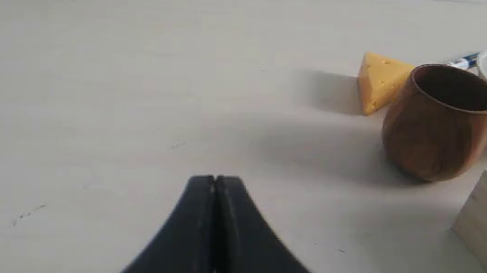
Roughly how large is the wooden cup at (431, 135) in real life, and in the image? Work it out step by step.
Actual span ≈ 9.6 cm
Edge pixels: (411, 176), (464, 71)
Span in the image = sqrt((464 - 411)^2 + (176 - 71)^2) = 118 px
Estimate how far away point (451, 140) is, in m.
0.33
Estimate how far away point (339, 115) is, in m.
0.43
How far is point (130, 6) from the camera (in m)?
0.59
